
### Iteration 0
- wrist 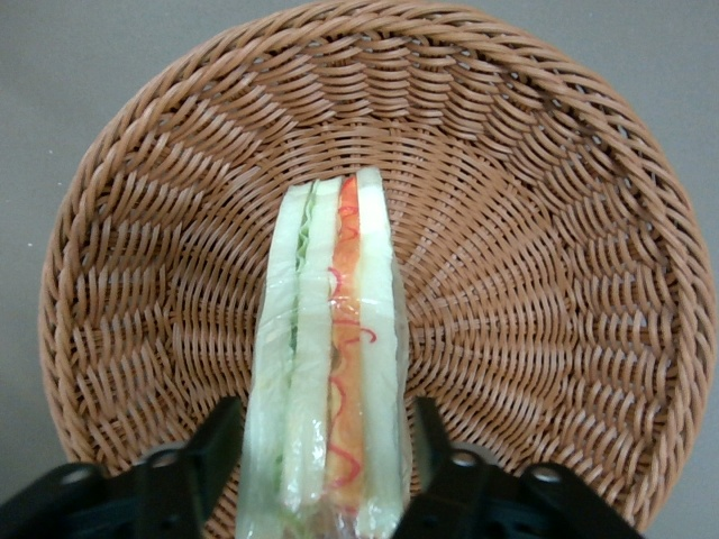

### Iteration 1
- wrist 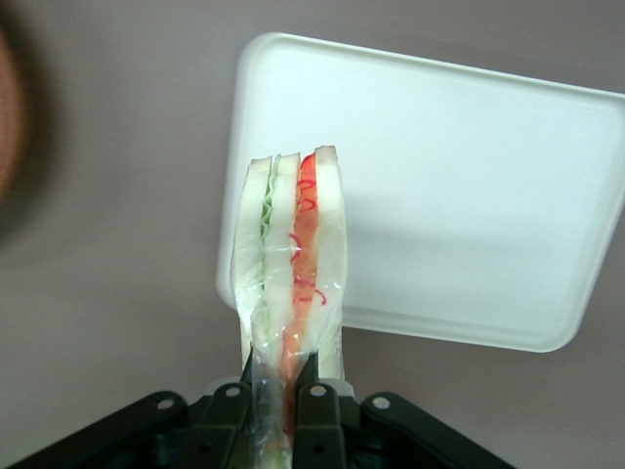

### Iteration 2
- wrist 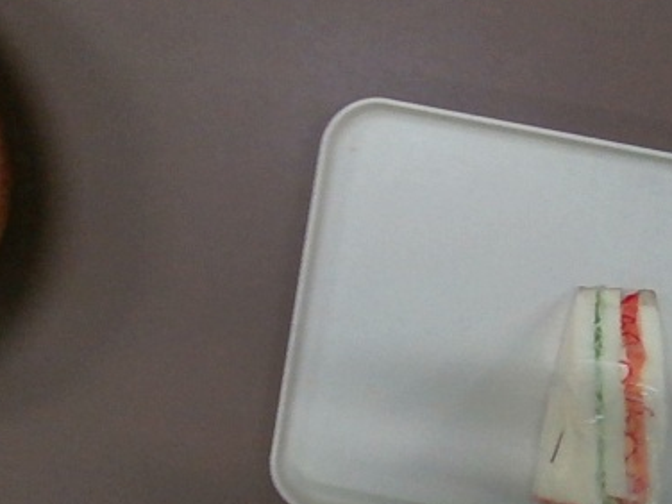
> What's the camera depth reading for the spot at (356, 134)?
427 mm
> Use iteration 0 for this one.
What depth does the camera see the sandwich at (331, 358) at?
143 mm
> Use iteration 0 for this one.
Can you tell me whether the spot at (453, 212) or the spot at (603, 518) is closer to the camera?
The spot at (603, 518)
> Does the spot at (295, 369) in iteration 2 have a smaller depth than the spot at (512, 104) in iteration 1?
No
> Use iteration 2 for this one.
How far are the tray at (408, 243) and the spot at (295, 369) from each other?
107 mm
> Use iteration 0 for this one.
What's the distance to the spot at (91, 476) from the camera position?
105 mm
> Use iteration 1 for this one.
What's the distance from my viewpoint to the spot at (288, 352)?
135 mm
